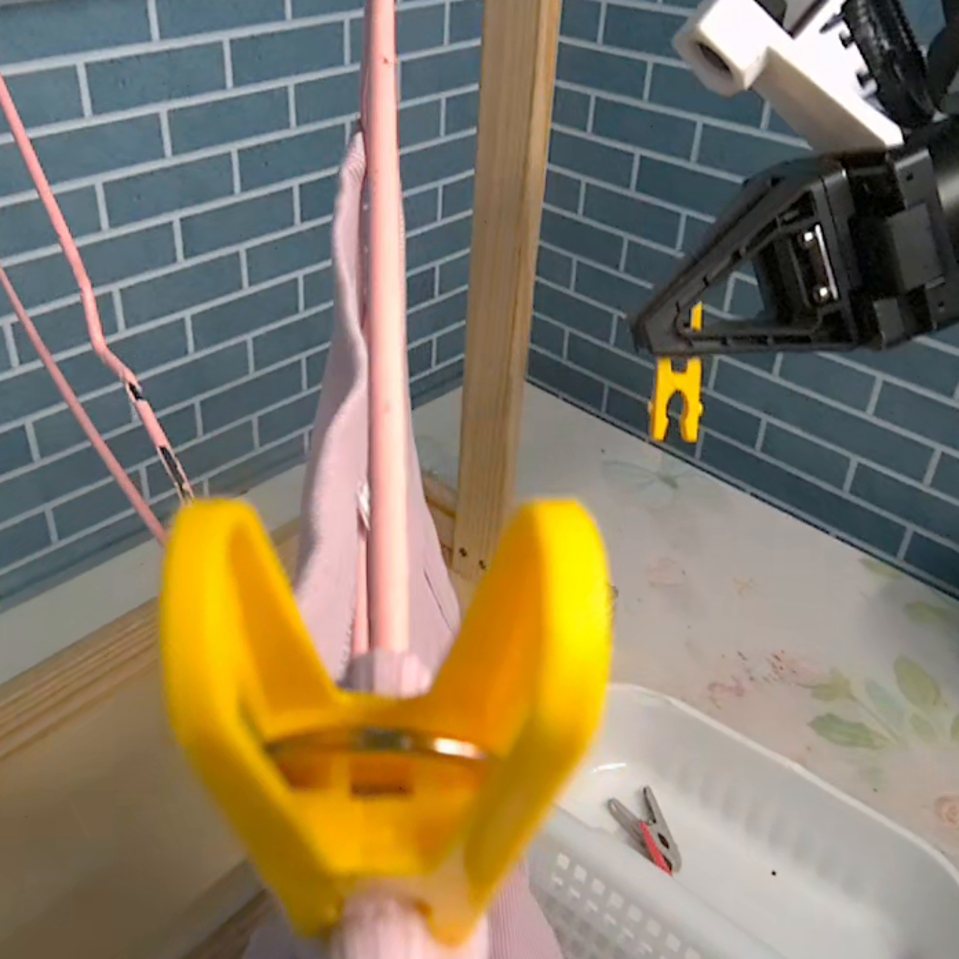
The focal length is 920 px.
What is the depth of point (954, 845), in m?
0.60
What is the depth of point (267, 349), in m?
0.89
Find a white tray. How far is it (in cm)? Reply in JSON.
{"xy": [794, 860], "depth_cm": 57.1}
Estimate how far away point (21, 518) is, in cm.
77.3
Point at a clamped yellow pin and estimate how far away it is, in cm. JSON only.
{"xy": [471, 751], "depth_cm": 7.6}
